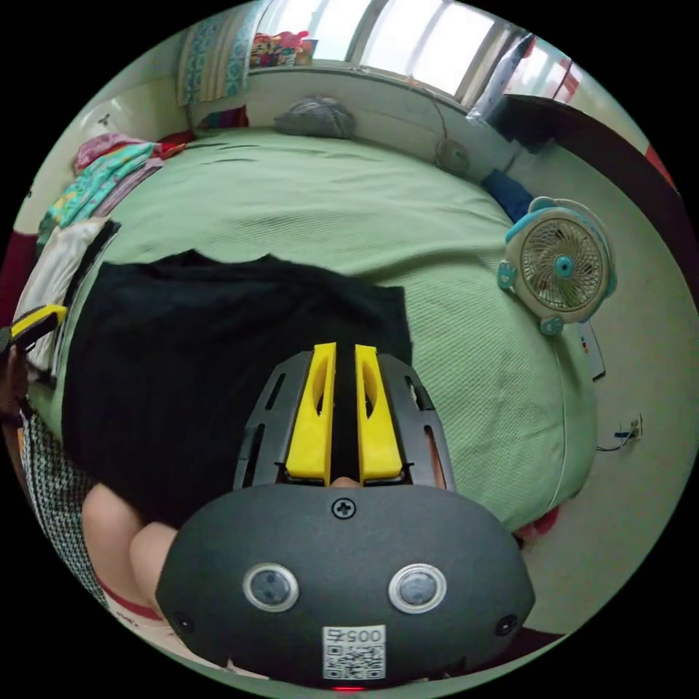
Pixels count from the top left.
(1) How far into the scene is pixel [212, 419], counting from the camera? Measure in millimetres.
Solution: 177 mm
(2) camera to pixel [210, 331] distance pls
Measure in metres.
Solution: 0.204 m
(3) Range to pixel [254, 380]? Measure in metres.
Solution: 0.201 m
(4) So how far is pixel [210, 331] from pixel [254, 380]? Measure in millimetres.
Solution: 83 mm
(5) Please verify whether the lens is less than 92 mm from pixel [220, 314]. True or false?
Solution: false
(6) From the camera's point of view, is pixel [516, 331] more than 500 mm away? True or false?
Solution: false
